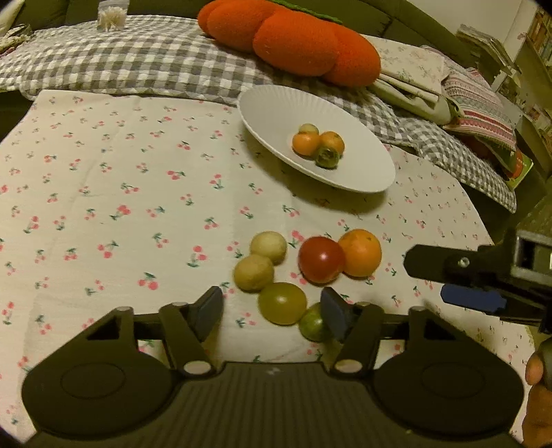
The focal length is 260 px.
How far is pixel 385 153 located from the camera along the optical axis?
313 millimetres

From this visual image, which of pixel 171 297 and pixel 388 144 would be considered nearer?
pixel 171 297

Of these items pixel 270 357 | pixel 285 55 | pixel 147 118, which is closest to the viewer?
pixel 270 357

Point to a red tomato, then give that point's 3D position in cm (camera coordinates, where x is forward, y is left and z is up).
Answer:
(320, 258), at (18.4, -3.5, -2.0)

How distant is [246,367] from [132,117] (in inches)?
12.27

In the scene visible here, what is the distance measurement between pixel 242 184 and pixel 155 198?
0.080 metres

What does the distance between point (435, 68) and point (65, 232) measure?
0.801 meters

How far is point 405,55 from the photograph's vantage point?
1.657 feet

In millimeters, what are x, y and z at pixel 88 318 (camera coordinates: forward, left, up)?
(126, 117, -55)

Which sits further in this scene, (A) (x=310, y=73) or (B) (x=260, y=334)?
(A) (x=310, y=73)

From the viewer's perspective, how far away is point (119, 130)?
0.785 feet

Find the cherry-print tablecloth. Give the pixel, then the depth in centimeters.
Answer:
[120, 206], 18.4 centimeters

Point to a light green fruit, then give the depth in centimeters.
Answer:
(282, 303), 15.6 centimeters

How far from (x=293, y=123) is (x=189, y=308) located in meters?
0.288

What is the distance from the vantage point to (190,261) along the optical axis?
17.7 centimetres

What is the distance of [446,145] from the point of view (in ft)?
1.509

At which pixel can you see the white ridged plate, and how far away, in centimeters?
(262,103), 29.3 centimeters

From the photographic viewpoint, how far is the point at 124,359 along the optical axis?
56 millimetres

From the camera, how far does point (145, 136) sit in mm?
243

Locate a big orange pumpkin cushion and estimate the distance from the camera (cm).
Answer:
(293, 41), 28.3 cm

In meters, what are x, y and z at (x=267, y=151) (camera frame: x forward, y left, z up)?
(0.280, 0.005, 0.090)

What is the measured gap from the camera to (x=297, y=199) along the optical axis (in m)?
0.250

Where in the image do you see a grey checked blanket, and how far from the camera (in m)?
(120, 62), 0.260 m
